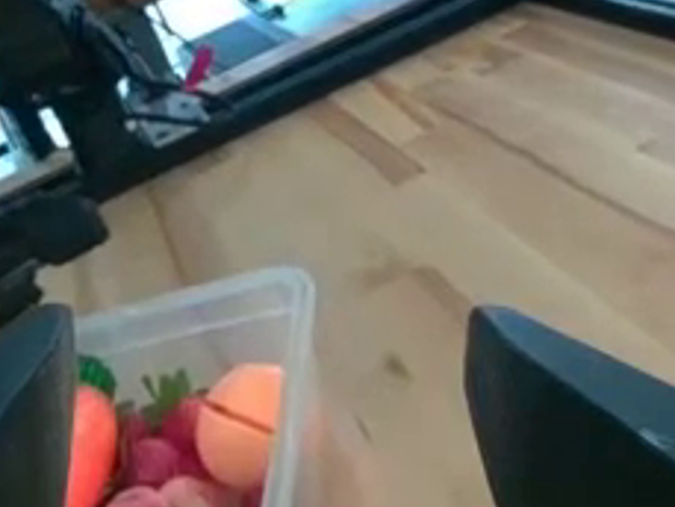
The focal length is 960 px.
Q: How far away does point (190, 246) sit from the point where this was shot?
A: 64.4 cm
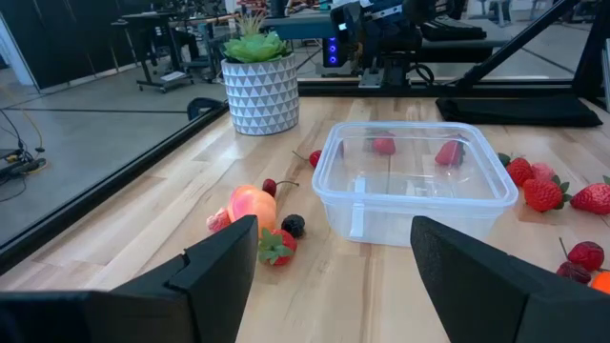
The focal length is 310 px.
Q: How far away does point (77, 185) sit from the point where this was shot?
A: 223.3 cm
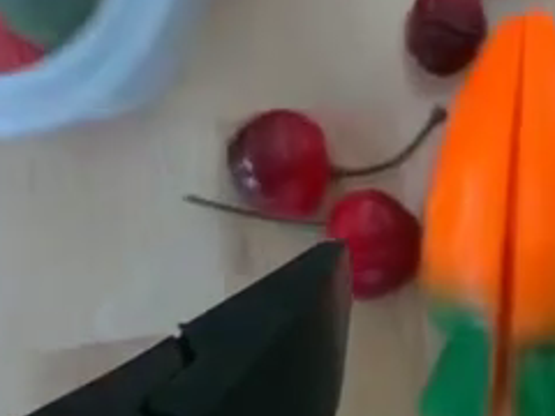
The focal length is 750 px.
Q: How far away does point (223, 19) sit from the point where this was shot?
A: 18.5 cm
